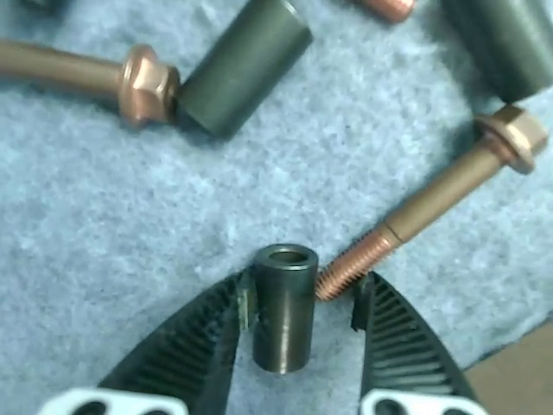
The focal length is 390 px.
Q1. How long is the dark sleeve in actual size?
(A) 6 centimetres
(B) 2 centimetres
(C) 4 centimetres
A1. (C) 4 centimetres

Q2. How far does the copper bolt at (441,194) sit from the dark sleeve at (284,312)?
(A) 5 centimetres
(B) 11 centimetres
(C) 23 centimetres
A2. (A) 5 centimetres

